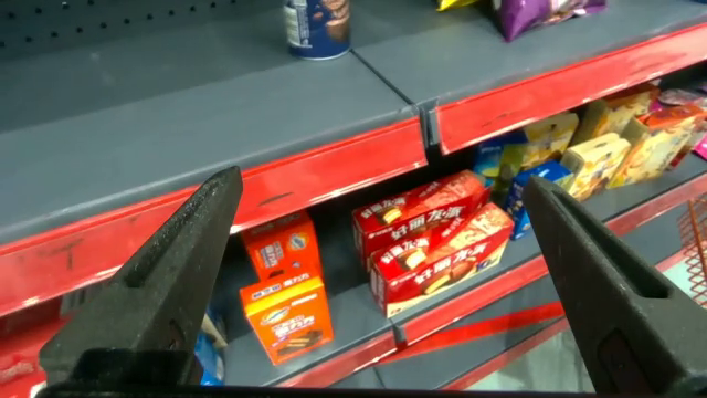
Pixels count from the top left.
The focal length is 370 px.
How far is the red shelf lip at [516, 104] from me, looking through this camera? 0.325 meters
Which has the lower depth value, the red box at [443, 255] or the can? the can
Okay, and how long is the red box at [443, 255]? 0.250 meters
